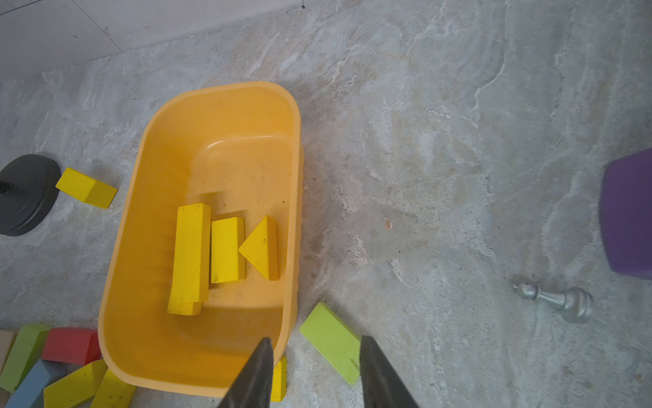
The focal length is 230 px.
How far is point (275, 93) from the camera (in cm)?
21.5
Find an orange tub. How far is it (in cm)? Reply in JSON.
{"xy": [220, 153], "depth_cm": 28.3}
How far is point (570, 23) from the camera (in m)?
0.240
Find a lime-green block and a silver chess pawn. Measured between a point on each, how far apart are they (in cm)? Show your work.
Lime-green block: at (329, 335), depth ~ 19.8 cm
Silver chess pawn: at (574, 301), depth ~ 16.6 cm
Difference in the image plane ~ 18.0 cm
Depth difference = 19.8 - 16.6 = 3.2 cm
Straight-line distance = sqrt(difference in the image plane**2 + depth difference**2) = sqrt(18.0**2 + 3.2**2) = 18.3 cm
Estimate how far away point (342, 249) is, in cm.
22.9
